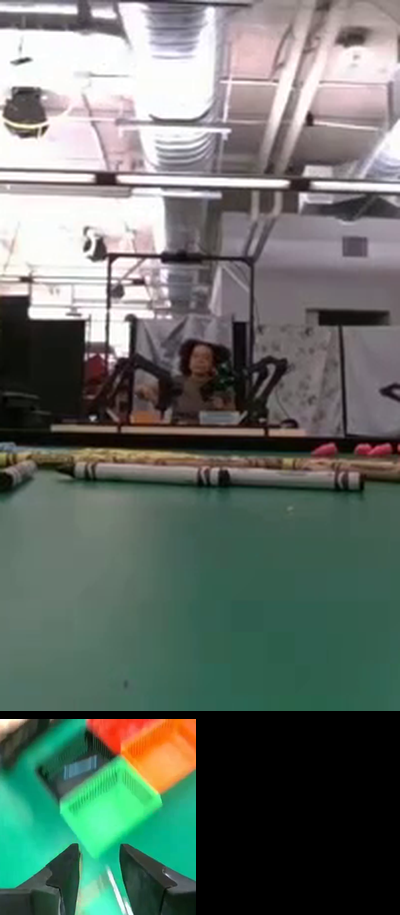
By how much, and which way, is the pale crayon at (114, 887) off to the side of the gripper? Roughly is fine.

Right by 2 inches

Report the distance the pale crayon at (114, 887) lies ahead of the fingertips along the gripper's heading. Roughly is fine.

7 inches

up or down in the cam view to aim at the pale crayon at (114, 887)

Down

